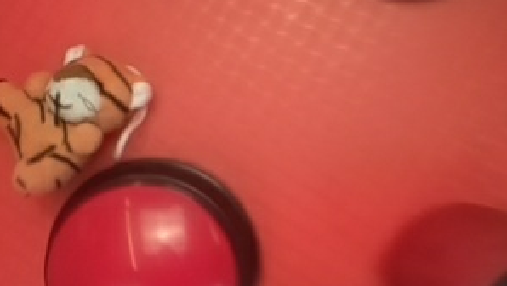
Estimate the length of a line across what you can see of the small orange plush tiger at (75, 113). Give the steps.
True size ≈ 5.5 cm
Edges: (10, 142), (146, 83)
Size in the image = √((146 − 10)² + (142 − 83)²) = 148 px
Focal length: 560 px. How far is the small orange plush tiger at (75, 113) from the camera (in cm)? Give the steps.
Depth = focal length × true size ÷ size in the image = 560 × 5.5 ÷ 148 = 20.8 cm
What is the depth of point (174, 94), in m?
0.227
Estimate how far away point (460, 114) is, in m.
0.225
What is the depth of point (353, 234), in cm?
22.5
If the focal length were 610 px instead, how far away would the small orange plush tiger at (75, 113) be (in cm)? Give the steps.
Depth = focal length × true size ÷ size in the image = 610 × 5.5 ÷ 148 = 22.7 cm
